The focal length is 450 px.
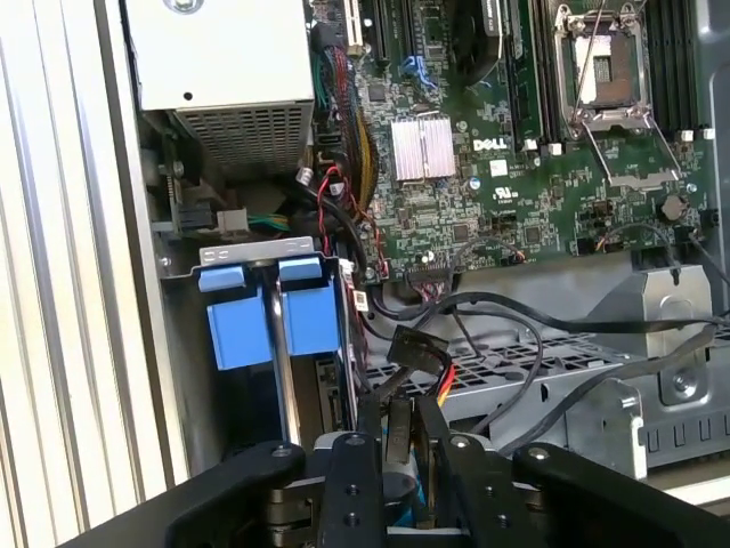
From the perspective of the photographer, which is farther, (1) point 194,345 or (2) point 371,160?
(2) point 371,160

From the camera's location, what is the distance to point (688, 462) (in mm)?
285

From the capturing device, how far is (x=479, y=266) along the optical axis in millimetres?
339

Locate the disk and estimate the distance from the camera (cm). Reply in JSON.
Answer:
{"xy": [310, 321], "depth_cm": 18.2}

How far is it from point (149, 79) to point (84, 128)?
18.9 cm

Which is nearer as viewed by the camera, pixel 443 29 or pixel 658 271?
pixel 658 271

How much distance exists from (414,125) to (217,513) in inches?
11.20

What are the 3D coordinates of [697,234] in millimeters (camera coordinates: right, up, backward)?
(274, 37, -369)

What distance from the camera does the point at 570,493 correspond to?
0.303 feet

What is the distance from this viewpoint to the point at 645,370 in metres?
0.236

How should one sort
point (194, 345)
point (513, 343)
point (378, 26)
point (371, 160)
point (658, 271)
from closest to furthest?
point (194, 345), point (371, 160), point (658, 271), point (378, 26), point (513, 343)

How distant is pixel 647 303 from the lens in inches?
10.80

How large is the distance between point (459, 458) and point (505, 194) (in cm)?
27.0

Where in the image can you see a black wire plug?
(414, 348)

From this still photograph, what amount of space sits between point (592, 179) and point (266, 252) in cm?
28.7

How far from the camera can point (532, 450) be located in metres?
0.108

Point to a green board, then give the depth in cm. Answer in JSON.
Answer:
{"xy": [512, 172], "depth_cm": 33.9}

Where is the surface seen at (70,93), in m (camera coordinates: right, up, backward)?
(-0.201, 0.126, -0.303)

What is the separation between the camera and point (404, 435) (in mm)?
150

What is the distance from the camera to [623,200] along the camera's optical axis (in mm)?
358
